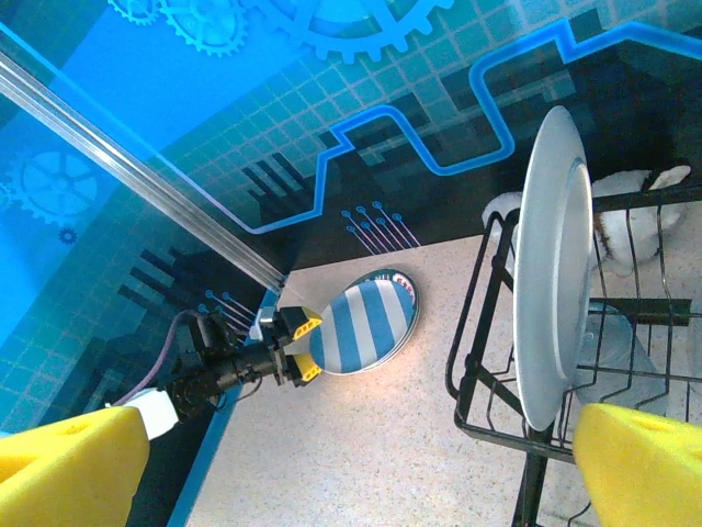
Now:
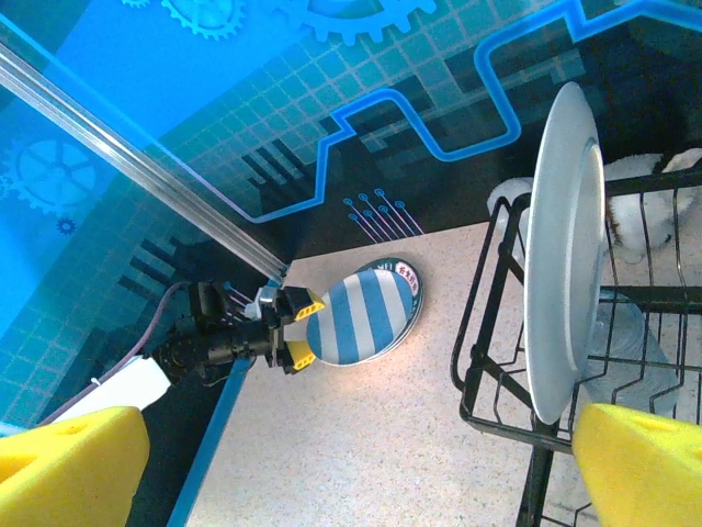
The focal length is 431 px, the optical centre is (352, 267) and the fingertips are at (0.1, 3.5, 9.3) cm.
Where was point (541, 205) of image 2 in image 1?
[529, 222]
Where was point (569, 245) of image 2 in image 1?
[557, 259]
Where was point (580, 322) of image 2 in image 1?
[569, 332]
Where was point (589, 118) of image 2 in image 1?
[576, 138]
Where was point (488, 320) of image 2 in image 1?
[482, 330]
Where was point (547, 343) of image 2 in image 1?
[536, 351]
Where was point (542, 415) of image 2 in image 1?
[533, 422]
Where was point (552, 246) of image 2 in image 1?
[540, 260]
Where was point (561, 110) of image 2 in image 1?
[548, 132]
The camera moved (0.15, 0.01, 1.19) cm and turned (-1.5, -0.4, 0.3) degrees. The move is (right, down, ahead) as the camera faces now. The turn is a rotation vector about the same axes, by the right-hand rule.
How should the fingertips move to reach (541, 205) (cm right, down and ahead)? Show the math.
Match in image 1: (529, 222)
Lens distortion: small
With the camera's turn undone = (529, 222) rotated by (1.5, 0.4, -0.3) degrees = (533, 209)
Disparity in x = 533 - 541 = -8 px, too small to triangulate
Depth ≈ 18.9 cm
Right of the camera = (x - centre x) × depth / focal length = (541 - 352) × 18.9 / 431 = 8.3 cm
Down from the camera = (y - centre y) × depth / focal length = (205 - 267) × 18.9 / 431 = -2.7 cm
From the fingertips = (right, down, depth) - fingertips = (8.3, -2.7, 18.9) - (0.1, 3.5, 9.3) = (8.2, -6.2, 9.6) cm
Between the fingers? no
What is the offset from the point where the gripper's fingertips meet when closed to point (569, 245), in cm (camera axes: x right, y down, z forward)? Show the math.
Match in image 1: (557, 259)
Lens distortion: small
With the camera's turn undone = (557, 259) rotated by (1.5, 0.4, -0.3) degrees = (561, 247)
Disparity in x = 561 - 569 = -8 px, too small to triangulate
Depth ≈ 20.6 cm
Right of the camera = (x - centre x) × depth / focal length = (569 - 352) × 20.6 / 431 = 10.4 cm
Down from the camera = (y - centre y) × depth / focal length = (245 - 267) × 20.6 / 431 = -1.1 cm
From the fingertips = (right, down, depth) - fingertips = (10.4, -1.1, 20.6) - (0.1, 3.5, 9.3) = (10.3, -4.6, 11.3) cm
Between the fingers? no
